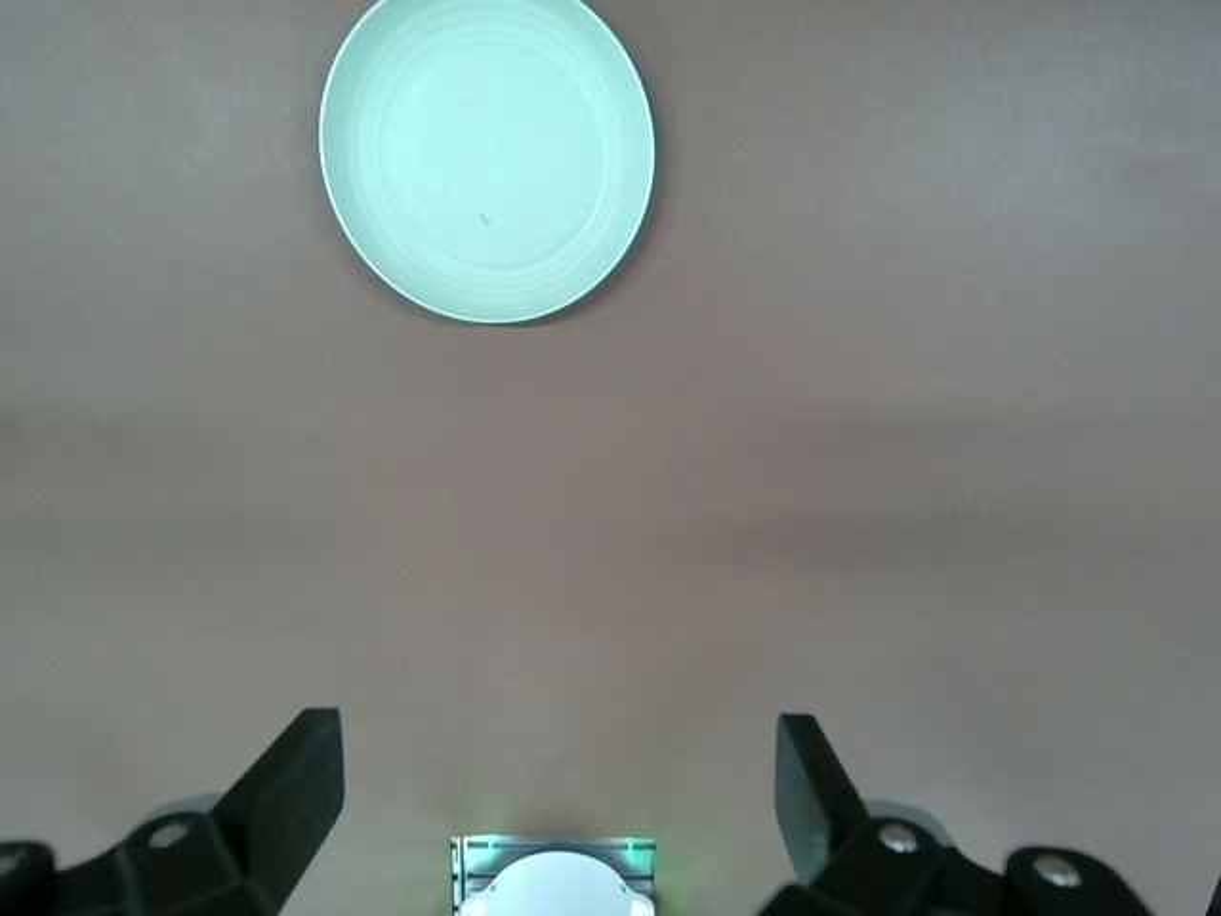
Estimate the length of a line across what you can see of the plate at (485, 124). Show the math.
Actual size ~ 22.6 cm
Opposite edges: (321, 161), (653, 161)
Apparent size = 653 - 321 = 332 px
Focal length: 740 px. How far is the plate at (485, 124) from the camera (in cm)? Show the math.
Depth = focal length * actual size / apparent size = 740 * 22.6 / 332 = 50.4 cm
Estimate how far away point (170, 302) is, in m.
0.546
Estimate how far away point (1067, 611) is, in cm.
64.6
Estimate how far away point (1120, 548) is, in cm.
62.9
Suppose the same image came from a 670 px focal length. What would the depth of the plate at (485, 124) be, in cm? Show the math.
Depth = focal length * actual size / apparent size = 670 * 22.6 / 332 = 45.6 cm
